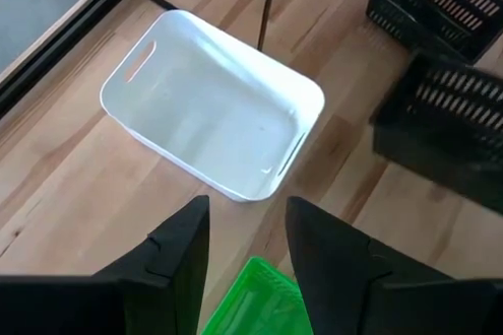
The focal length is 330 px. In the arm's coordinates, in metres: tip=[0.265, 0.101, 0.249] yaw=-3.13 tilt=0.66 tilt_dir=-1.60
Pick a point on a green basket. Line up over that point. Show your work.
Green basket: at (260, 309)
Where the gripper would land: (225, 246)
Gap right in the image: about 0.037 m
Gap up in the image: about -0.064 m
Image right, in the arm's axes = (cos(yaw), sin(yaw)) = (cos(-3.13), sin(-3.13)) = (-1.000, -0.012)
Image up, in the arm's axes = (-sin(yaw), cos(yaw)) = (0.012, -1.000)
Move = gap right * image right + gap up * image up = 0.037 * (-1.000, -0.012) + (-0.064) * (0.012, -1.000) = (-0.038, 0.064) m
Goal = tip + move = (0.265, 0.101) + (-0.038, 0.064) = (0.227, 0.165) m
Length of the move = sqrt((-0.038)^2 + 0.064^2) = 0.074 m
Lined up before moving (within 0.02 m)? 0.074 >= 0.02, so no
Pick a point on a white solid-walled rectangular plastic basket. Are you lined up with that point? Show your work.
White solid-walled rectangular plastic basket: at (219, 108)
Where the gripper would land: (225, 246)
Gap right in the image: about -0.007 m
Gap up in the image: about 0.165 m
Image right, in the arm's axes = (cos(yaw), sin(yaw)) = (cos(-3.13), sin(-3.13)) = (-1.000, -0.012)
Image up, in the arm's axes = (-sin(yaw), cos(yaw)) = (0.012, -1.000)
Move = gap right * image right + gap up * image up = -0.007 * (-1.000, -0.012) + 0.165 * (0.012, -1.000) = (0.009, -0.165) m
Goal = tip + move = (0.265, 0.101) + (0.009, -0.165) = (0.274, -0.064) m
Length of the move = sqrt(0.009^2 + (-0.165)^2) = 0.165 m
Lined up (within 0.02 m)? 0.165 >= 0.02, so no
